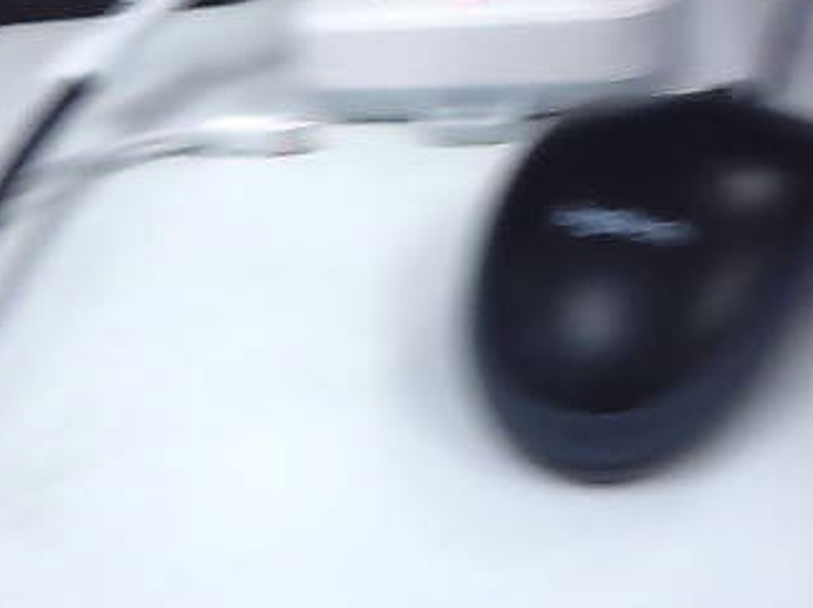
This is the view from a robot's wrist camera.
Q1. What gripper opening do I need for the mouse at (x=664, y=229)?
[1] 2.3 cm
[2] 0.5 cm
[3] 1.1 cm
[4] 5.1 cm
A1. 4

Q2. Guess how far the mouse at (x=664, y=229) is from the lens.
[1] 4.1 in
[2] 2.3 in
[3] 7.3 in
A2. 3

